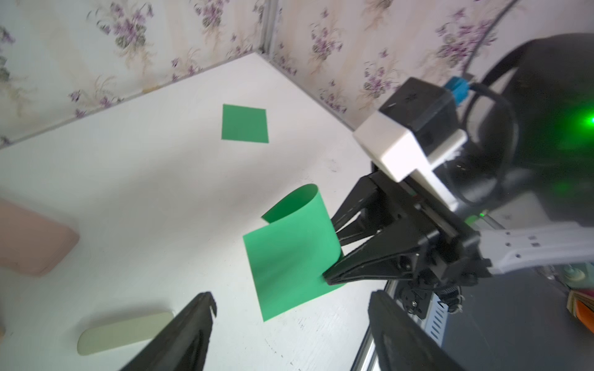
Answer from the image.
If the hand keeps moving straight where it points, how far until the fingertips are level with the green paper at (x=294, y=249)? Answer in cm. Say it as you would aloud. Five centimetres
